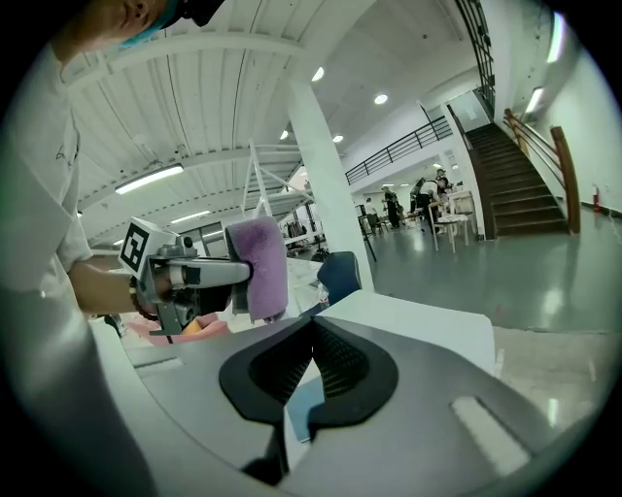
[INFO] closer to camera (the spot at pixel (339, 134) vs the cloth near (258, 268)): The cloth near (258, 268).
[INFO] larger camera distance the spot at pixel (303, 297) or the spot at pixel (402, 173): The spot at pixel (402, 173).
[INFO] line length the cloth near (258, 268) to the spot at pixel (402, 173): 6.33 meters.
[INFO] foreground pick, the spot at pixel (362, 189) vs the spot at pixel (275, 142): The spot at pixel (275, 142).
